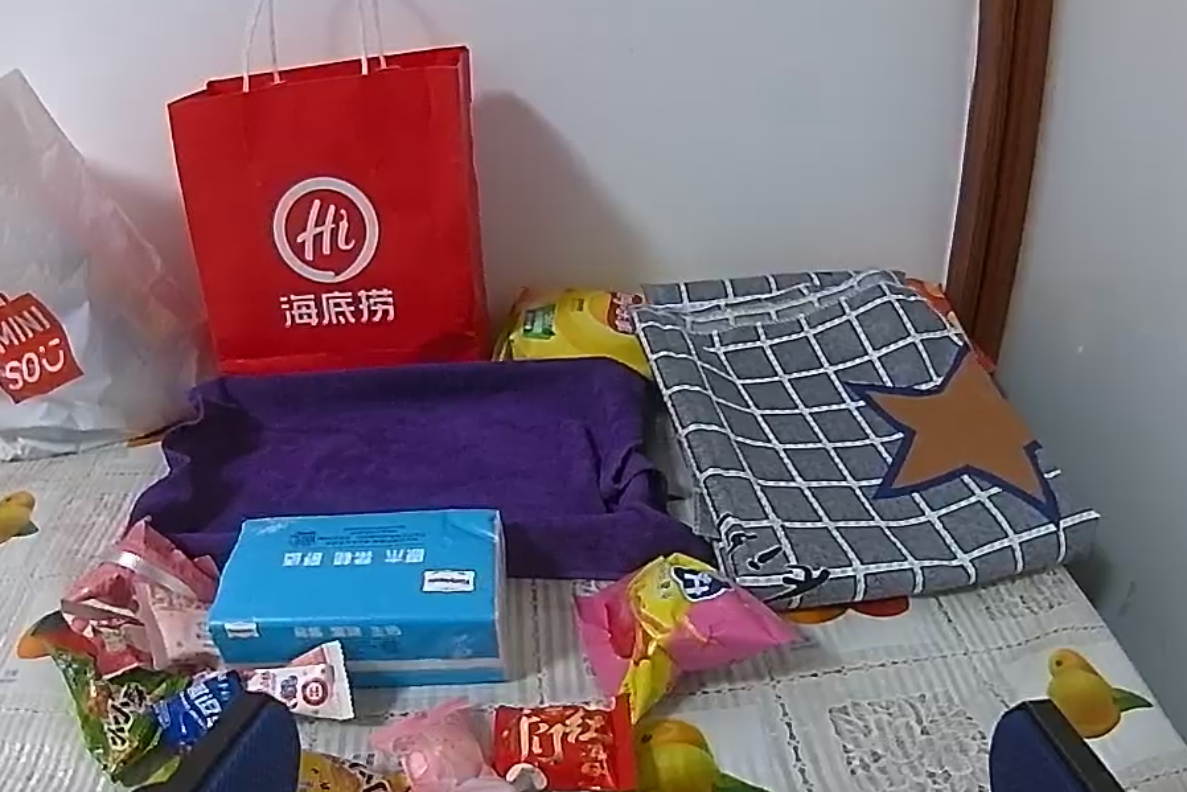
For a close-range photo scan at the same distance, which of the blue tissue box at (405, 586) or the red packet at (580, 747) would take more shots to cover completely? the blue tissue box
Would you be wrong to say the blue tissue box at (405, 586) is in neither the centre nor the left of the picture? yes
